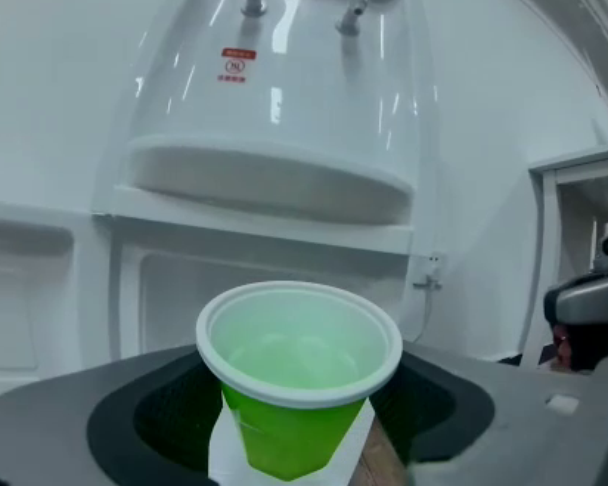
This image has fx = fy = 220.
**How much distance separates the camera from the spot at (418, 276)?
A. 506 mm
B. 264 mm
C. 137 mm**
A.

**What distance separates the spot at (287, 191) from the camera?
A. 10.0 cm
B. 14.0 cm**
B.

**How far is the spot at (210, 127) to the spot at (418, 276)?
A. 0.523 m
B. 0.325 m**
A.

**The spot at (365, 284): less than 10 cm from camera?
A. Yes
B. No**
B.

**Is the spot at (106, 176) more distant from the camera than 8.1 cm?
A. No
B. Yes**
B.

